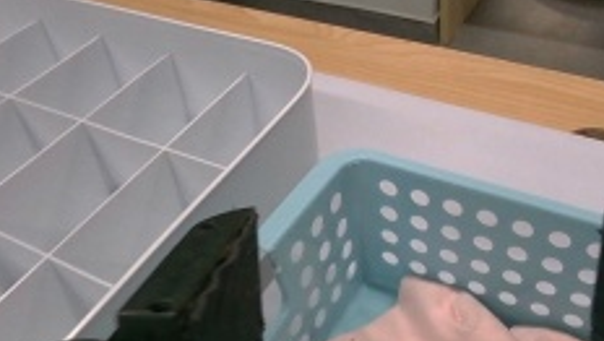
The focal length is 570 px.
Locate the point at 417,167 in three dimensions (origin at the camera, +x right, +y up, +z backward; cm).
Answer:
(4.9, 0.1, -23.3)

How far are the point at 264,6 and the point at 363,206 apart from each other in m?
1.61

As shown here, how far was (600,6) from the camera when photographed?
1.57 m

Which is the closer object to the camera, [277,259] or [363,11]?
[277,259]

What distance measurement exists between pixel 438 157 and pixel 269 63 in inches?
4.68

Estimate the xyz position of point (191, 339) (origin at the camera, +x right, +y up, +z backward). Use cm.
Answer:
(-1.3, -2.1, -7.0)

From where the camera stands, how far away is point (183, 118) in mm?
404

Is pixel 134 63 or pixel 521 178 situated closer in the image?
pixel 521 178

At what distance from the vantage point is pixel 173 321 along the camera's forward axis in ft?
0.23

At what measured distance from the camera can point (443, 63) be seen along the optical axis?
46.4 cm

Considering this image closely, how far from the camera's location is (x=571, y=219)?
20.1 centimetres

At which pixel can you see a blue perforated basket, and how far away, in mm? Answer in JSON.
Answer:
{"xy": [441, 240], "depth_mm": 246}

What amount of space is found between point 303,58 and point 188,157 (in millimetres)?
81

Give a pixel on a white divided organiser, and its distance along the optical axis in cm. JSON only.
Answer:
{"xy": [76, 121], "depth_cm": 34.1}

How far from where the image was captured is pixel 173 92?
0.39 meters

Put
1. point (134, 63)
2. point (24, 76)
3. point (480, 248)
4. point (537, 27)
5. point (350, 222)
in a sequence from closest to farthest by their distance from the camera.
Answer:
point (480, 248), point (350, 222), point (134, 63), point (24, 76), point (537, 27)

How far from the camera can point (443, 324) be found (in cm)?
24.1

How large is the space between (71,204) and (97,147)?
0.118 ft

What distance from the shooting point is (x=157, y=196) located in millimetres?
312
